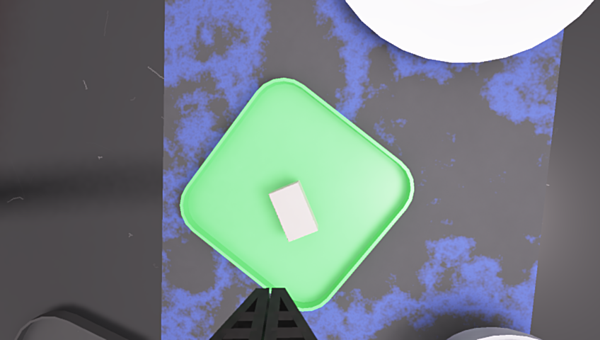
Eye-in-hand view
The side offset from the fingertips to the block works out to 0.007 metres right.
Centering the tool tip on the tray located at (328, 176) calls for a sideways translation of 0.038 metres right.
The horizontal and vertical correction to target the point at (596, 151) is 0.266 metres right and 0.016 metres up.
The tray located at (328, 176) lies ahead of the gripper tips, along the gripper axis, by 0.161 metres.
